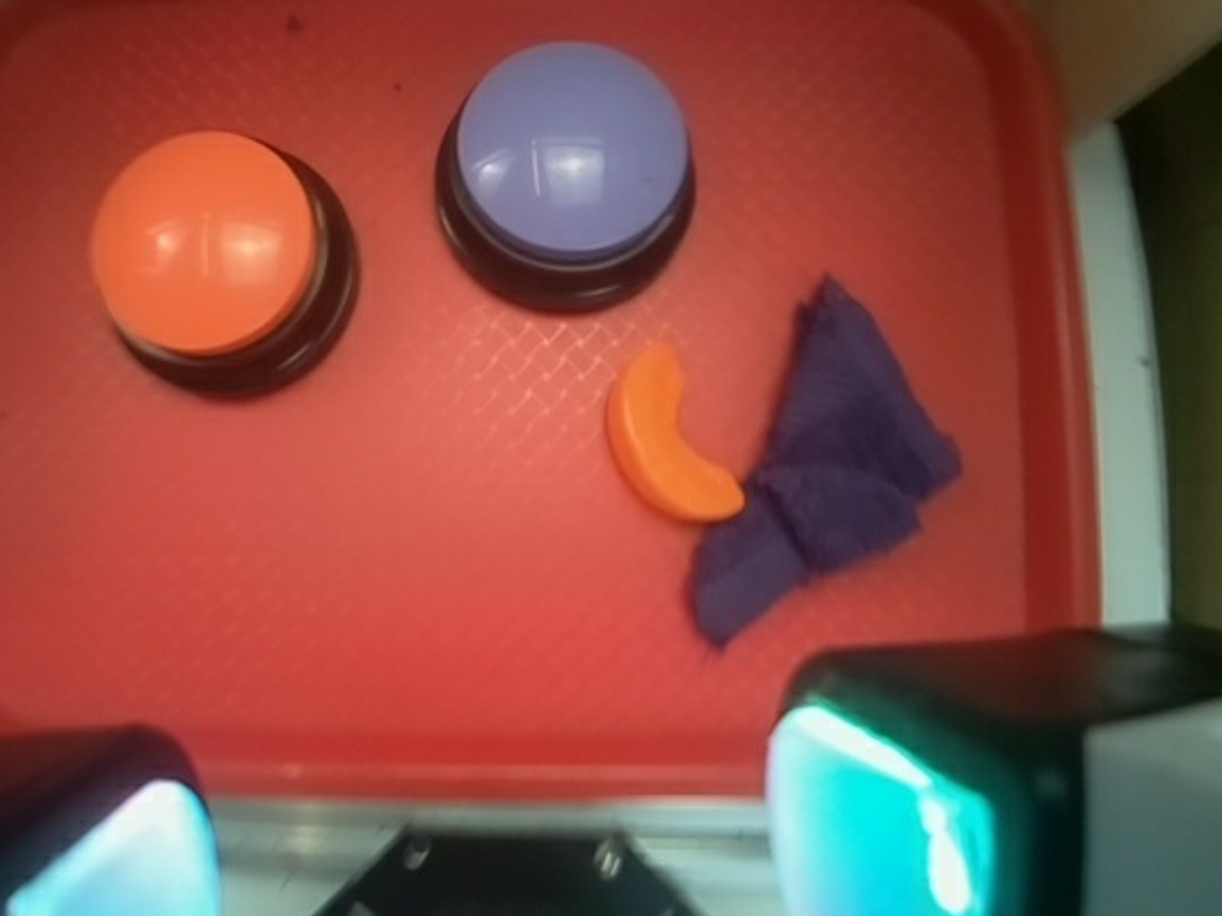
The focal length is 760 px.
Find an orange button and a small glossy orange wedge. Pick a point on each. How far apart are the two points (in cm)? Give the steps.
Orange button: at (213, 252), depth: about 22.3 cm
Small glossy orange wedge: at (668, 439), depth: about 23.9 cm
Gap across the image: about 15.0 cm
Depth gap = 23.9 - 22.3 = 1.6 cm
Straight-line distance = sqrt(gap across the image^2 + depth gap^2) = sqrt(15.0^2 + 1.6^2) = 15.1 cm
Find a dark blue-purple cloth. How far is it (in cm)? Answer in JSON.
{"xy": [823, 471], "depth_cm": 23.2}
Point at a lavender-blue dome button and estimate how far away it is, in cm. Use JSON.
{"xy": [565, 158], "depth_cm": 22.4}
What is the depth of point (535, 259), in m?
0.232
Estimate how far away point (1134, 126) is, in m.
0.263
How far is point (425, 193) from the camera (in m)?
0.260
